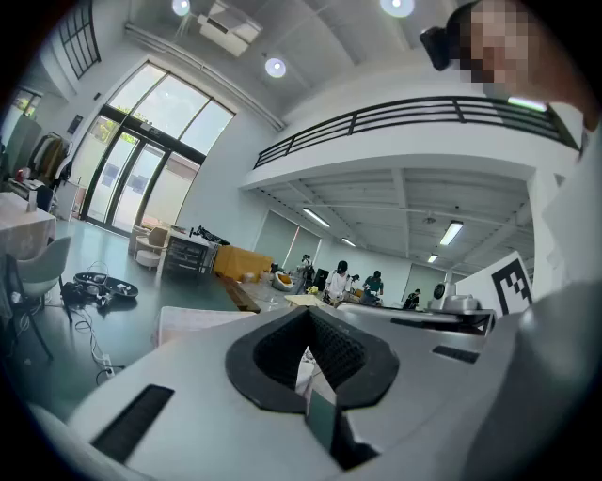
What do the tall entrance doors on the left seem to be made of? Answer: Glass with dark frames
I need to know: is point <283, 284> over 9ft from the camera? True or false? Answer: True.
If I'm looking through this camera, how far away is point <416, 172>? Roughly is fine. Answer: 5ft.
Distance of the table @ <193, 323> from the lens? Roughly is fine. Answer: 2ft.
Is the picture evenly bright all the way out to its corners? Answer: No, the corners fade to black around the round fisheye view.
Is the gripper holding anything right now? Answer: No, it doesn't appear to be holding anything.
